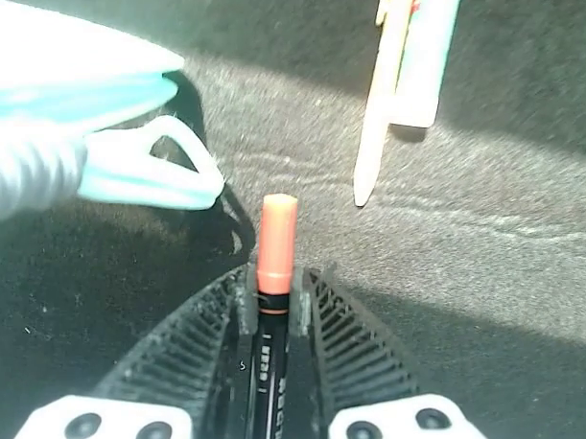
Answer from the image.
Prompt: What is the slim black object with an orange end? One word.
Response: Pen

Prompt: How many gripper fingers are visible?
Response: There are two gripper fingers visible.

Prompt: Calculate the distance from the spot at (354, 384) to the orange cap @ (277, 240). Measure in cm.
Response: 5.5

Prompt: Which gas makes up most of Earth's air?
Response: Nitrogen

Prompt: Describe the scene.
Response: A gripper with dark ridged fingers holds a slim black item with an orange end above a dark grey, textured surface. A pale yellow pointed item and a white and pale green one lie at the top, and a white and pale blue object with a loop is on the left. Bright light falls across part of the surface.

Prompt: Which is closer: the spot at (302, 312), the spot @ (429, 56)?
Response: spot at (302, 312)

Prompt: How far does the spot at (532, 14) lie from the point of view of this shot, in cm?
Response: 21.3

